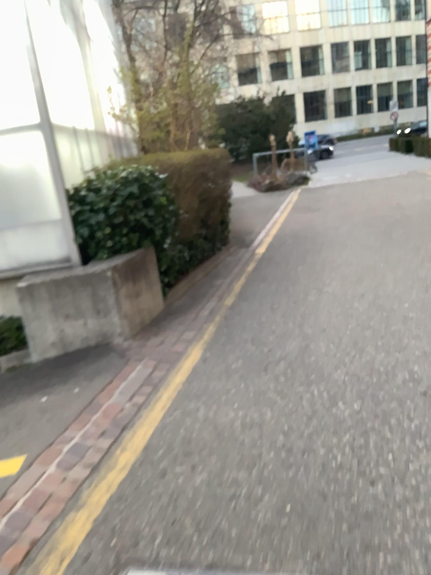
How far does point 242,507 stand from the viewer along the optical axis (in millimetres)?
1980

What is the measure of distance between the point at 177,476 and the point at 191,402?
0.73m

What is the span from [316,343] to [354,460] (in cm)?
141

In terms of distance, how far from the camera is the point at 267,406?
2770 mm

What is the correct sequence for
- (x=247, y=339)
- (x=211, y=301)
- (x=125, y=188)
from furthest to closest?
(x=211, y=301)
(x=125, y=188)
(x=247, y=339)

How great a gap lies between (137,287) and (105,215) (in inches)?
27.4

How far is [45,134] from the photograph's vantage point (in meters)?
3.80

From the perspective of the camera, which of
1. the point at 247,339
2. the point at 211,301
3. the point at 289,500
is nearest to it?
the point at 289,500

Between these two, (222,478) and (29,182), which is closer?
(222,478)

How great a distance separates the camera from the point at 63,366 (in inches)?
148

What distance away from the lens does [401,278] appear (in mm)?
4633

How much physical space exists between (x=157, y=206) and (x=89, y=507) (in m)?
3.06

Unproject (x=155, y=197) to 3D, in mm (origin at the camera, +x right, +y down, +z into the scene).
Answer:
(-567, -795, 4613)

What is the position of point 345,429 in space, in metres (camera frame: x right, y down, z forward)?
(0.66, 0.74, 2.44)

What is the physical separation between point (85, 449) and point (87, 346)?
1611 mm

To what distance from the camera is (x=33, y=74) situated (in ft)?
12.1

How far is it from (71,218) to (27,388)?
1424 mm

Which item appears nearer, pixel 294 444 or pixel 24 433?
pixel 294 444

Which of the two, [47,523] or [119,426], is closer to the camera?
[47,523]

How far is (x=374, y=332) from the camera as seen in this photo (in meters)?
3.57

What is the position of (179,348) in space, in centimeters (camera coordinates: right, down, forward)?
(-28, 53, 387)

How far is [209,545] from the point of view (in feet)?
5.90

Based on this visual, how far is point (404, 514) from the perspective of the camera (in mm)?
1829
